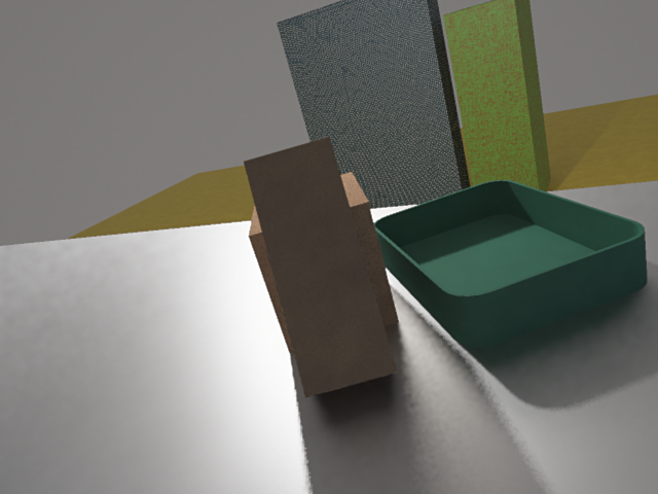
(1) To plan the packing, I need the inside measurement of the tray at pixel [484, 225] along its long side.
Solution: 18 centimetres
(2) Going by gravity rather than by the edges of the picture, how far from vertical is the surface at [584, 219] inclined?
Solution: 0°
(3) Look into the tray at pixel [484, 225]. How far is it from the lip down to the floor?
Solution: 3 centimetres
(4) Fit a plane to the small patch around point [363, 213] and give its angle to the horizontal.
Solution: 90°
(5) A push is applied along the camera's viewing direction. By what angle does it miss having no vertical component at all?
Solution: 20°
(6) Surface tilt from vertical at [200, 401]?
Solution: 90°
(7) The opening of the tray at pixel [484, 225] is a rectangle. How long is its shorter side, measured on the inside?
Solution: 13 centimetres
